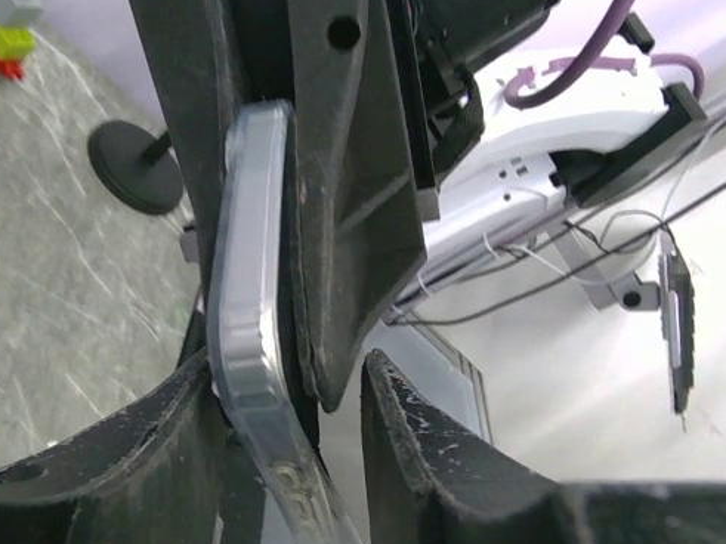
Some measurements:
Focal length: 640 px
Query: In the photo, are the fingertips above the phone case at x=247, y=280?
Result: no
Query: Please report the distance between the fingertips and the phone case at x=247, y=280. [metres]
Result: 0.048 m
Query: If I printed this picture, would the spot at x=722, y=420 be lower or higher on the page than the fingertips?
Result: lower
